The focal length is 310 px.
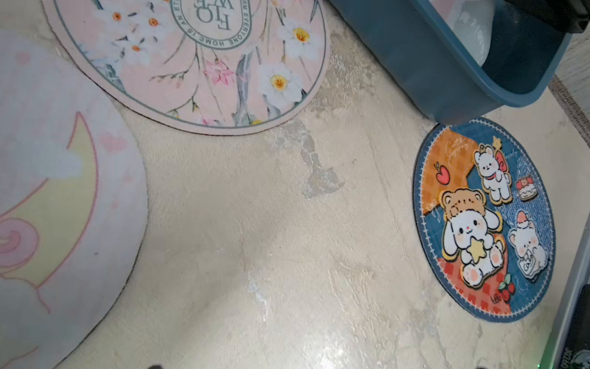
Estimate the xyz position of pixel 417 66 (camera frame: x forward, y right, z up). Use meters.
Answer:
(0.235, 0.095, 0.084)

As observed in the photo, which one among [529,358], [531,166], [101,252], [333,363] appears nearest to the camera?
[101,252]

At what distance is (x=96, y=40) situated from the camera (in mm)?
193

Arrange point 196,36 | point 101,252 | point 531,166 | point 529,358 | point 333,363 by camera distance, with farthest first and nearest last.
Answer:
point 531,166
point 529,358
point 196,36
point 333,363
point 101,252

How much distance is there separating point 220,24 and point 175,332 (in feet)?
0.600

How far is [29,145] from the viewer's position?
169 millimetres

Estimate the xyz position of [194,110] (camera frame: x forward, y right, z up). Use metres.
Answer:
(0.200, -0.060, 0.041)

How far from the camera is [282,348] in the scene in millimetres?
179

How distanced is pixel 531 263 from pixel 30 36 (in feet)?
1.310

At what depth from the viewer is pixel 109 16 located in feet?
0.655

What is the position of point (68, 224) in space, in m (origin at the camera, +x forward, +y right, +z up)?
(0.164, -0.111, -0.019)

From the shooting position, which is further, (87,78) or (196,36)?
(196,36)

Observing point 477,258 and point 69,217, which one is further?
point 477,258

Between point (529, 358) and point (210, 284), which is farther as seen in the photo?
point (529, 358)

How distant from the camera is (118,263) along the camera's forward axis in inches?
6.51

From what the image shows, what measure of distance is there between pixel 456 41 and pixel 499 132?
142 millimetres

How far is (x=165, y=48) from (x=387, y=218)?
7.15 inches

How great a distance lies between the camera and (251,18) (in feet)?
0.762

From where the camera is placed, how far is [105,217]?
170 mm

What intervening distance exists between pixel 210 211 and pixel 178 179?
0.96 inches

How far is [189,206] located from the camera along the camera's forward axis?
0.606 feet

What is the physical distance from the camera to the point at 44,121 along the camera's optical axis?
173mm

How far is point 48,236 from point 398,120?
0.781 ft
